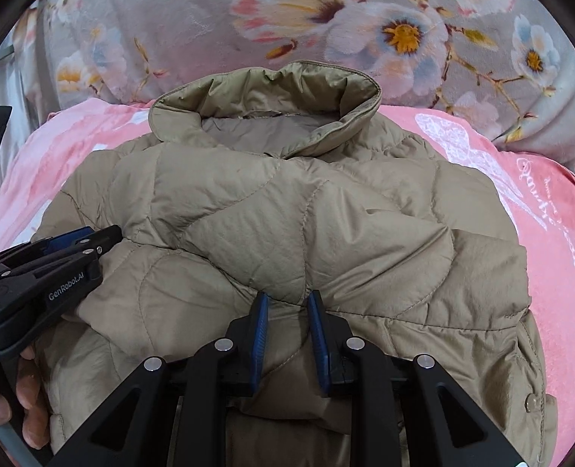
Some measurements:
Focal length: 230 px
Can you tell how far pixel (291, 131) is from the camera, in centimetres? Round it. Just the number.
23
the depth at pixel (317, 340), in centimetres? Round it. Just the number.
8
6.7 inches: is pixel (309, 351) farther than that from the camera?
nope
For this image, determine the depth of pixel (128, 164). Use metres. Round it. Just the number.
0.15
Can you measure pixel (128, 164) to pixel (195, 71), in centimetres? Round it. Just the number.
32
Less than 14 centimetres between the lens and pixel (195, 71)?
nope
